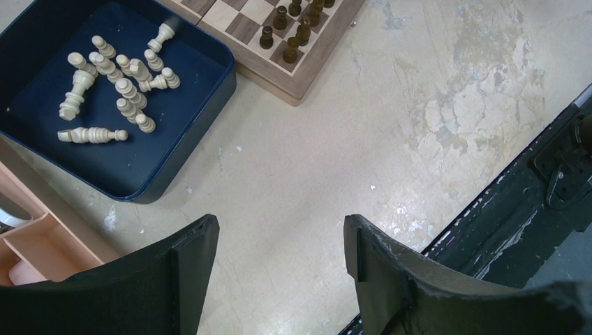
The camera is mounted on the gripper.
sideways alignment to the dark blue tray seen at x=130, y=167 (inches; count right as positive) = -6.9
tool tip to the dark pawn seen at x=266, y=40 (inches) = 10.1
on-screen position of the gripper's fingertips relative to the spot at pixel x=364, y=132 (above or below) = below
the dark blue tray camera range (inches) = 12.7
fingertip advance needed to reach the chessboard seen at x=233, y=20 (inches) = 10.9
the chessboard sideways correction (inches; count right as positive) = -2.7
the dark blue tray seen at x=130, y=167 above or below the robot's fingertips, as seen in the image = above
